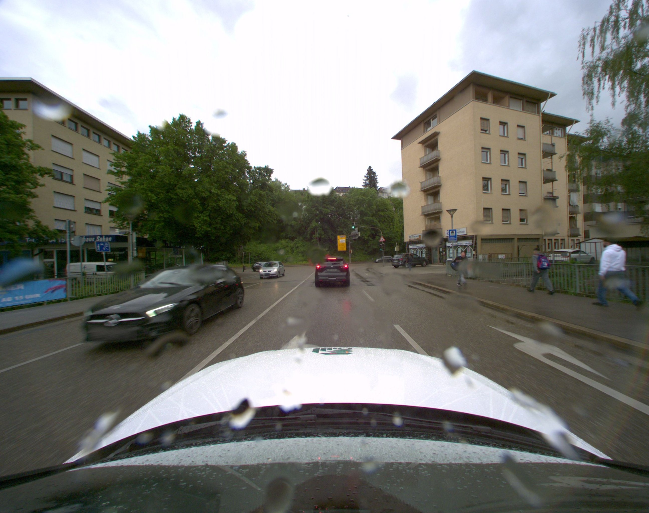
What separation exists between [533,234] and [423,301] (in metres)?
25.1

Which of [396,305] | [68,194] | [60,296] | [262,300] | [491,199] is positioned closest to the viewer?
[396,305]

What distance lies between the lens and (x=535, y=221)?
25.3 m

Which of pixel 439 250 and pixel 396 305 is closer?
pixel 396 305

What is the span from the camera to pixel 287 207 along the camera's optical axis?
219ft

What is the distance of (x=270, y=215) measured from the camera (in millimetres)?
24911

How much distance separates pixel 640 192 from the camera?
636 inches

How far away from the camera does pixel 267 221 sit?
26.8 m

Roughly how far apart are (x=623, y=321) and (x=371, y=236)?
2764 inches

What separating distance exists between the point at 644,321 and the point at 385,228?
5995 centimetres

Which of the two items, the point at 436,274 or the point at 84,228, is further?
the point at 84,228

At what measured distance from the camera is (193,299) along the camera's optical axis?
5215mm

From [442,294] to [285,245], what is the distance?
5471 centimetres

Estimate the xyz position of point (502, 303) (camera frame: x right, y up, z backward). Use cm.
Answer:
(497, -138, -697)

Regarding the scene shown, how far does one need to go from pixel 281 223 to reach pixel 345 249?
832 inches

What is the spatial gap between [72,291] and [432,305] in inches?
575

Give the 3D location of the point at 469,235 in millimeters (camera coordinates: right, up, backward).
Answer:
(13619, 1897, -23571)

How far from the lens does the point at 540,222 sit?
25550mm

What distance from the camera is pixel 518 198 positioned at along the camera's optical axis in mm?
24469

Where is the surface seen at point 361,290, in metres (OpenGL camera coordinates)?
(1.46, -1.58, -11.04)

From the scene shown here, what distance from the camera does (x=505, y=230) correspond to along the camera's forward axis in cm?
2385

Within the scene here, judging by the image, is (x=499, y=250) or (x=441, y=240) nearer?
(x=499, y=250)

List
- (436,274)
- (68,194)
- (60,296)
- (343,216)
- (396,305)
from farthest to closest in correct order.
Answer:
(343,216), (68,194), (436,274), (60,296), (396,305)
